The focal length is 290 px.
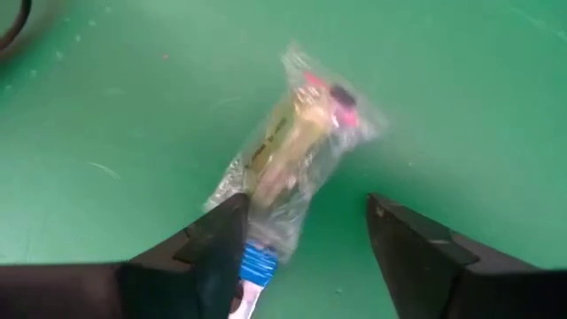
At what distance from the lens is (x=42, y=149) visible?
4.76 inches

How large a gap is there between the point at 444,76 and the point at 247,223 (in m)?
0.09

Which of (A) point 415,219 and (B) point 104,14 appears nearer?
(A) point 415,219

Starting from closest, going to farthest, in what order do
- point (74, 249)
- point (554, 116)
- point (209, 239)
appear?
point (209, 239) < point (554, 116) < point (74, 249)

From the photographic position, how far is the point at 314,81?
0.11 m

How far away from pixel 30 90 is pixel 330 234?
13.7cm

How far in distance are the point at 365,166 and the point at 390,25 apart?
0.05 metres

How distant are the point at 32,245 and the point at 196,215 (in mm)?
76

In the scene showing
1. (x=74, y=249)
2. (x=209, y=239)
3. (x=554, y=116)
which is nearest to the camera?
(x=209, y=239)

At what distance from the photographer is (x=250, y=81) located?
111 millimetres

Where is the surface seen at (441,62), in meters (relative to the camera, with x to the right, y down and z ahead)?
(0.058, -0.035, 0.104)

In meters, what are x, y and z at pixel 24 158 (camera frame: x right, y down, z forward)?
(-0.110, 0.000, 0.122)

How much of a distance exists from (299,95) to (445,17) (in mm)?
60

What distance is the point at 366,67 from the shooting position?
4.21 inches

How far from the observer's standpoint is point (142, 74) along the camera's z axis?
0.12m

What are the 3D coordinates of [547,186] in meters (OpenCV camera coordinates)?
(0.096, 0.010, 0.103)

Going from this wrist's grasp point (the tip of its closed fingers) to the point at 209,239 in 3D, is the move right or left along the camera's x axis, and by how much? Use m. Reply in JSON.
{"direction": "left", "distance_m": 0.027}

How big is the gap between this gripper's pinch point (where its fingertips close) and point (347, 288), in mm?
36

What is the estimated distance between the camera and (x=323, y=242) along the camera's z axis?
0.11 meters

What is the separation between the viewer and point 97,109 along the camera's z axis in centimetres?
11.8

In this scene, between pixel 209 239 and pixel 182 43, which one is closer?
pixel 209 239

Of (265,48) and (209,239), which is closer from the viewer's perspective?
(209,239)

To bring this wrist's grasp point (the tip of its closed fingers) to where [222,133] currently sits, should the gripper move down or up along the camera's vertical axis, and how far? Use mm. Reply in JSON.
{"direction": "up", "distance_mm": 28}

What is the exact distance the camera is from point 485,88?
0.10 m

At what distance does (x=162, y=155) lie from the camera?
0.12 metres

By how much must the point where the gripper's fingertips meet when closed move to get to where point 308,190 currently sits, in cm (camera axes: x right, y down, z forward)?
(0.0, -0.7, 0.0)

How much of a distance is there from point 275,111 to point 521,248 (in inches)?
4.12
